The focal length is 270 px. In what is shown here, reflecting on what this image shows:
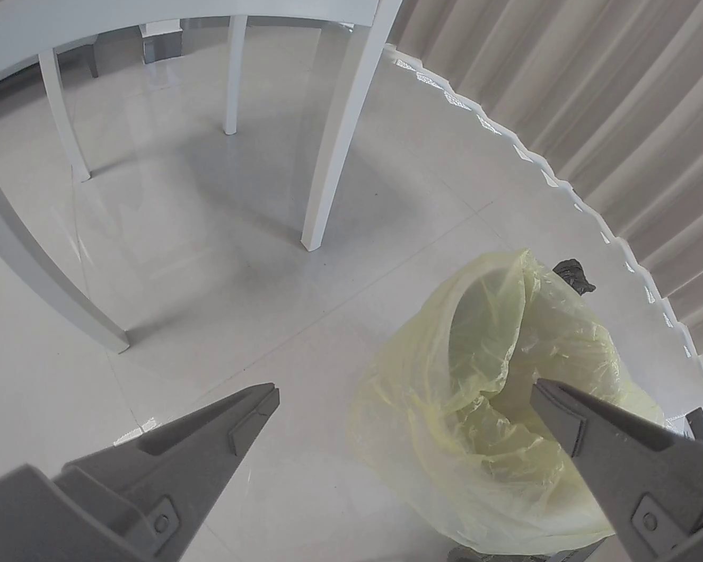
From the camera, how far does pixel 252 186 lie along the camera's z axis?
1.736ft

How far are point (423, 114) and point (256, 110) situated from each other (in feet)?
2.037

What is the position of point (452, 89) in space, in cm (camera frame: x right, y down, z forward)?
(49.8, -99.1, 115.7)

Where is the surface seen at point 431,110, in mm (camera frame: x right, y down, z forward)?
(311, -691, 959)

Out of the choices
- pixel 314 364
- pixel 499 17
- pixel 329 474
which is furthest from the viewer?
pixel 499 17

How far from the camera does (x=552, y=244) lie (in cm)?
72.2

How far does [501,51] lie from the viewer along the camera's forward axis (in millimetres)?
883

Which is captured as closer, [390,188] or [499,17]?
[390,188]

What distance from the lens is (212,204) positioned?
1.597 ft

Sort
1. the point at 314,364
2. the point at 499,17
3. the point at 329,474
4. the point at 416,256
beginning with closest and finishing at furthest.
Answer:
1. the point at 329,474
2. the point at 314,364
3. the point at 416,256
4. the point at 499,17

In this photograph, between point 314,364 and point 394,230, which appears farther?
point 394,230

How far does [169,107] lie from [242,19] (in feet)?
1.154

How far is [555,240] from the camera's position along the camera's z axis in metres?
0.742

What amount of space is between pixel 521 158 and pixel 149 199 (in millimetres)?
1326

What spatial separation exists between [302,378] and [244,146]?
0.514 meters

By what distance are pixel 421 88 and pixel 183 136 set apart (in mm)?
1056

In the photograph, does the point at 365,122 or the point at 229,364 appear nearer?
the point at 229,364

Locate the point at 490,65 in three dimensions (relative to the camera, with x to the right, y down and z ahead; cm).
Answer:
(62.8, -101.9, 95.7)

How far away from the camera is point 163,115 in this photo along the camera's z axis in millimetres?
567

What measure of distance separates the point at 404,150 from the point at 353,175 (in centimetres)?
22.8

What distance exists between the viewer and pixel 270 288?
0.440m

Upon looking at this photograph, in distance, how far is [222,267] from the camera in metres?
0.435

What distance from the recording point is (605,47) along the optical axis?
20.95 inches
